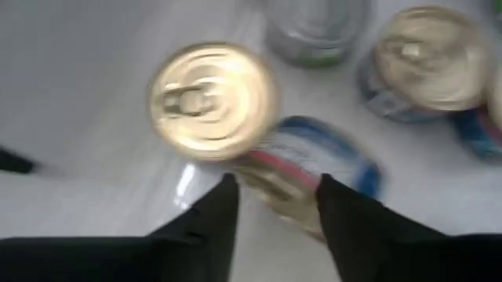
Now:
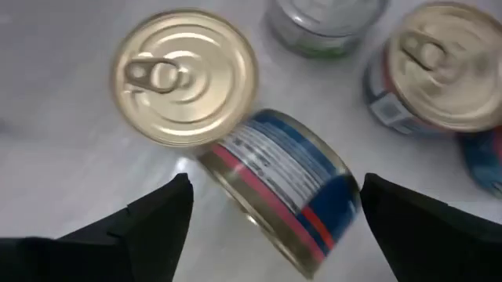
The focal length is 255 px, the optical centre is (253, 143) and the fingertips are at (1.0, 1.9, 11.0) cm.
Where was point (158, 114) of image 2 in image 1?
[193, 135]
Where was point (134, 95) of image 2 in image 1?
[170, 122]
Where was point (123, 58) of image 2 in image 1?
[156, 91]
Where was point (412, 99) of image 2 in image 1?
[408, 91]
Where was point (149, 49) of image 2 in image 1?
[176, 80]
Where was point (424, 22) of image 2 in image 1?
[405, 26]
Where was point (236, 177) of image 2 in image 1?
[282, 172]
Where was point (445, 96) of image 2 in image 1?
[431, 85]
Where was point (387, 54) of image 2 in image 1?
[376, 57]
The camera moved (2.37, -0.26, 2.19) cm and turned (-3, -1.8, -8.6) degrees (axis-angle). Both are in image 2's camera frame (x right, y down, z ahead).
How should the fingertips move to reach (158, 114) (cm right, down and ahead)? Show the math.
In image 1: (193, 135)
Lens distortion: small
Corrected for the turn = (193, 135) rotated by (3, 1.8, 8.6) degrees = (204, 113)
Disparity in x = 204 - 158 = 46 px
Pixels from centre = 204 - 253 = -49 px
Depth = (focal length * move right - pixels from centre * move ahead) / disparity = (255 * 2.37 - (-49) * 2.19) / 46 = (604.35 - (-107.31)) / 46 = 711.66 / 46 = 15.5 cm
Right of the camera = (x - centre x) * depth / focal length = (158 - 253) * 15.5 / 255 = -5.8 cm
Down from the camera = (y - centre y) * depth / focal length = (114 - 143) * 15.5 / 255 = -1.8 cm
Offset = (right, down, depth) - fingertips = (-5.8, -1.8, 15.5) - (1.0, 1.9, 11.0) = (-6.8, -3.7, 4.5) cm
Between the fingers? no
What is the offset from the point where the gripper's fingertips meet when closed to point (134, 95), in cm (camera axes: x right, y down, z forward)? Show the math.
In image 1: (170, 122)
Lens distortion: small
Corrected for the turn = (170, 122) rotated by (3, 1.8, 8.6) degrees = (183, 97)
Disparity in x = 183 - 134 = 49 px
Pixels from centre = 183 - 253 = -70 px
Depth = (focal length * move right - pixels from centre * move ahead) / disparity = (255 * 2.37 - (-70) * 2.19) / 49 = (604.35 - (-153.3)) / 49 = 757.65 / 49 = 15.5 cm
Right of the camera = (x - centre x) * depth / focal length = (134 - 253) * 15.5 / 255 = -7.2 cm
Down from the camera = (y - centre y) * depth / focal length = (95 - 143) * 15.5 / 255 = -2.9 cm
Offset = (right, down, depth) - fingertips = (-7.2, -2.9, 15.5) - (1.0, 1.9, 11.0) = (-8.2, -4.8, 4.5) cm
Between the fingers? no
